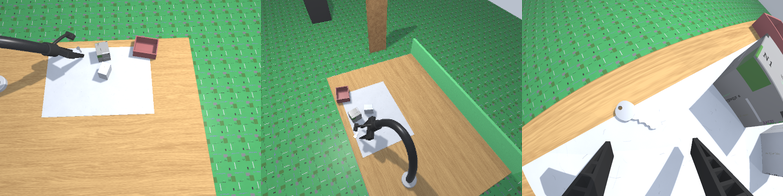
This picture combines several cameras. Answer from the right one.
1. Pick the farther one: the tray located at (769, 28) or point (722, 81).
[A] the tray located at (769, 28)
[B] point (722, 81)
A
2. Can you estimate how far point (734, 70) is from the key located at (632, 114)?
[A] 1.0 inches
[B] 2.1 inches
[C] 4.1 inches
C
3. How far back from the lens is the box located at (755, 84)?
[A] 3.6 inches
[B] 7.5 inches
A
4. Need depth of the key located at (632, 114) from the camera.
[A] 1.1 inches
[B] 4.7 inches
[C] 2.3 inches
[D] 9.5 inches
B
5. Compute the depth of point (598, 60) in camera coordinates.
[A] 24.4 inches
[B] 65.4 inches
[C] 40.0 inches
C
